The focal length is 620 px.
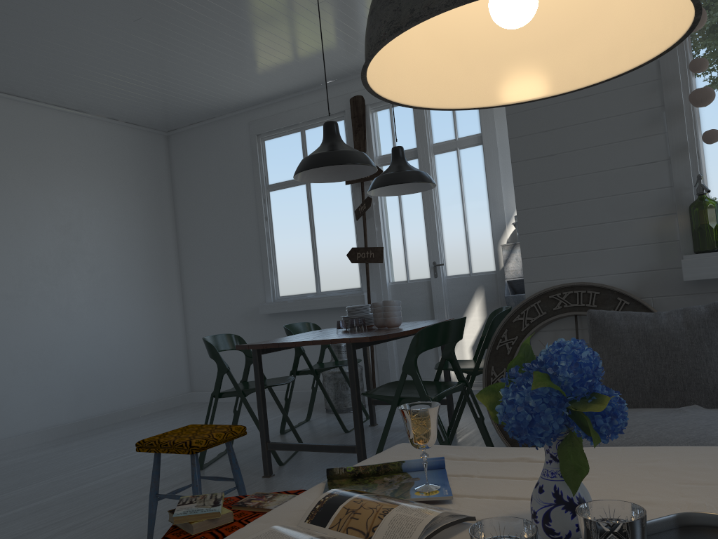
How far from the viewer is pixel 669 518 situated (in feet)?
3.57

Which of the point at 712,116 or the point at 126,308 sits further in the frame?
the point at 126,308

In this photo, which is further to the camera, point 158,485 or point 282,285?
point 282,285

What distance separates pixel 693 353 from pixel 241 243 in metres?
5.97

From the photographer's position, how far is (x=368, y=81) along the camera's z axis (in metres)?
1.21

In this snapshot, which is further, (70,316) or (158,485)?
(70,316)

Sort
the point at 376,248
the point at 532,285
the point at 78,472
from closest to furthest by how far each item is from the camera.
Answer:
the point at 532,285 < the point at 78,472 < the point at 376,248

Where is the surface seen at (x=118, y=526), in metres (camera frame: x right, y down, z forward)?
(-1.39, 1.42, 3.59)

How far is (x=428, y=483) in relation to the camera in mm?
1420

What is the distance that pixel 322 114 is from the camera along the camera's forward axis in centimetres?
723

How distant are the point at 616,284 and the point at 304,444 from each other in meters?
2.21

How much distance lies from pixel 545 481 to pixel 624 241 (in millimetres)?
2757

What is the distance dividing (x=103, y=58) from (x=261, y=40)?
1.52 metres

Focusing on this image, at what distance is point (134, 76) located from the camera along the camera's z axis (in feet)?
21.1

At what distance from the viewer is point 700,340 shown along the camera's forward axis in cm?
279

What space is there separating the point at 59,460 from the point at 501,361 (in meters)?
4.09

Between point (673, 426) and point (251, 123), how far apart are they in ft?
21.0

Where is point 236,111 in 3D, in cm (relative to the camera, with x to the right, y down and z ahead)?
(-154, -213, 784)

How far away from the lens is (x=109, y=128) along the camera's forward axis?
25.1 feet

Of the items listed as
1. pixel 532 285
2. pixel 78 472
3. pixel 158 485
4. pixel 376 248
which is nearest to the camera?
pixel 158 485

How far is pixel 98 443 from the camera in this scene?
612cm

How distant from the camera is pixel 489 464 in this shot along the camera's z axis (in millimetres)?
1627

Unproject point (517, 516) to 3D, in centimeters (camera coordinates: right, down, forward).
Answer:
(32, 47, 124)
